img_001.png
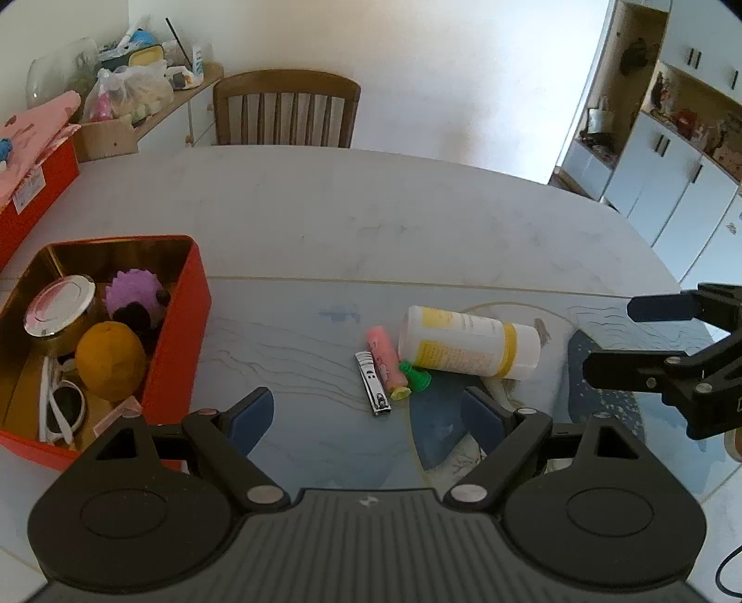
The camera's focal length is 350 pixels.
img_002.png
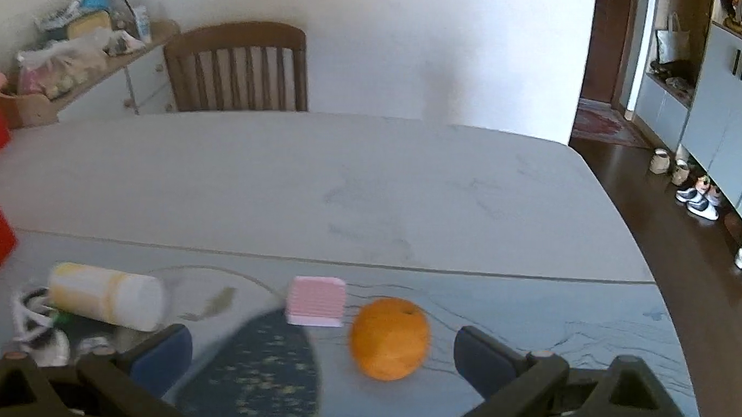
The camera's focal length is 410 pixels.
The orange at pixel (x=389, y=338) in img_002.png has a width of 0.051 m.
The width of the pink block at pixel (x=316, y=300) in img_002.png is 0.047 m.
